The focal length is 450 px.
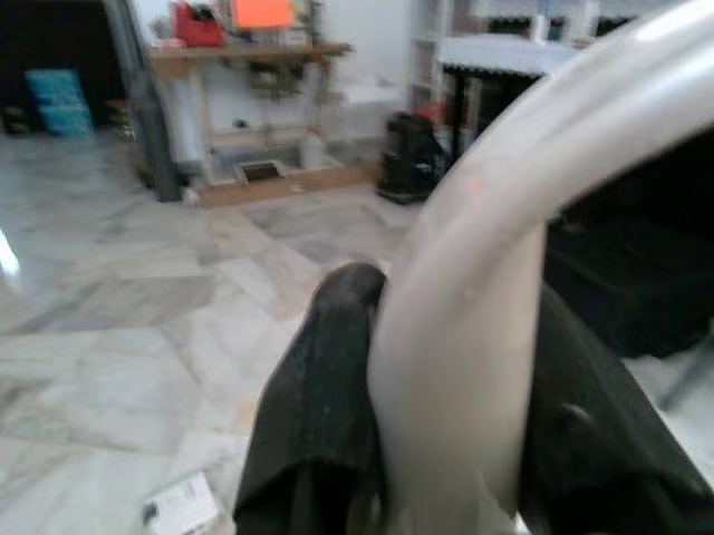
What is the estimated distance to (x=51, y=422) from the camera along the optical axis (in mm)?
1039

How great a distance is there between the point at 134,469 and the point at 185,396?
205 mm

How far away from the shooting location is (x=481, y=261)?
6.5 cm

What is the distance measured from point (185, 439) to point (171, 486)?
4.45 inches

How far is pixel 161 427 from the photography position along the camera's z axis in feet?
3.37

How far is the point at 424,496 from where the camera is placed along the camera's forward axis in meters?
0.06

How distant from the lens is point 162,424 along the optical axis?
1036 mm

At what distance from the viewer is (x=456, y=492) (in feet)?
0.20

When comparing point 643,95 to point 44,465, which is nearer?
point 643,95

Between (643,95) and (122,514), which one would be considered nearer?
(643,95)

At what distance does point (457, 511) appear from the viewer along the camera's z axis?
0.06 metres

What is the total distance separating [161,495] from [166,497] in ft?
0.05

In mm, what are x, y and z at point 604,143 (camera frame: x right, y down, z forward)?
(33, -16, 59)

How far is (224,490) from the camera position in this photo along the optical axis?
2.956 feet

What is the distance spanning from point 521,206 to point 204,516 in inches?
37.89

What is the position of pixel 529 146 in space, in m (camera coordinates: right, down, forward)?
(0.023, -0.015, 0.061)

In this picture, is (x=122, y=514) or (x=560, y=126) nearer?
(x=560, y=126)

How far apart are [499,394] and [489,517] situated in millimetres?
20

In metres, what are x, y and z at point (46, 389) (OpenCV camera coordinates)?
(-0.780, 0.324, 1.129)

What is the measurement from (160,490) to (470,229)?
1.04 meters

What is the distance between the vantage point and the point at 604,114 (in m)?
0.06
